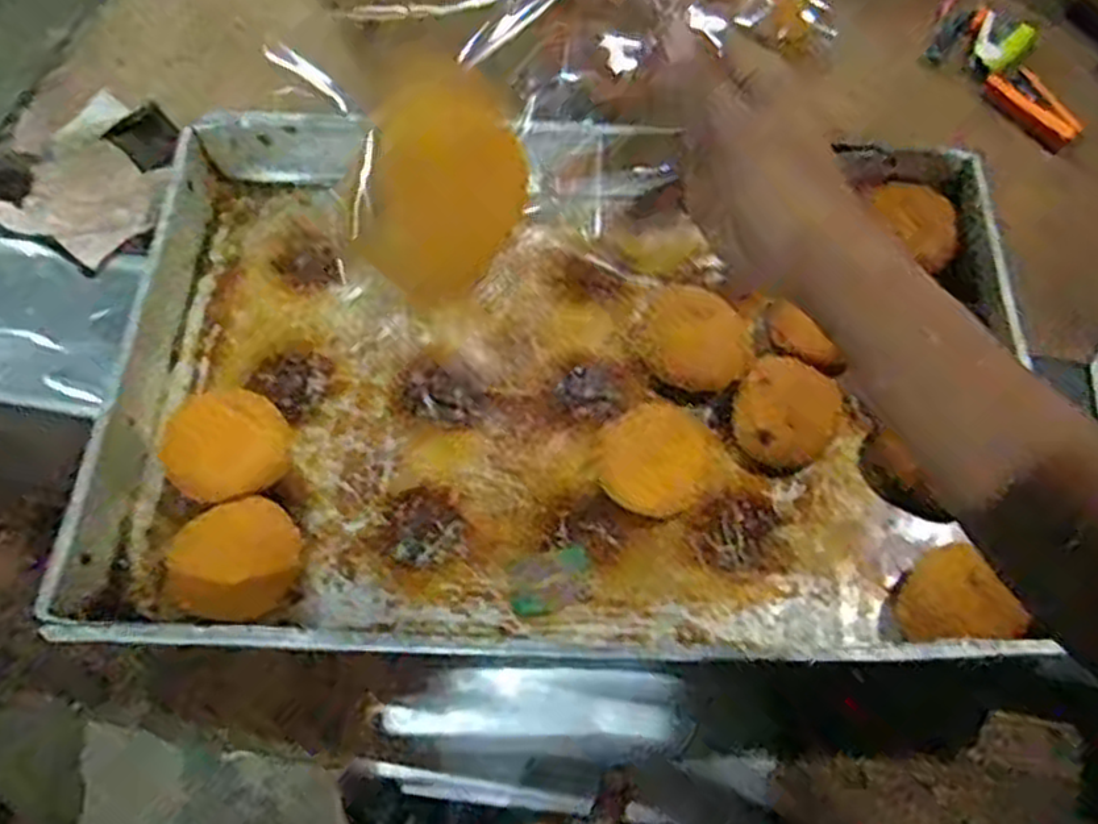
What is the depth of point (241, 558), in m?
0.56
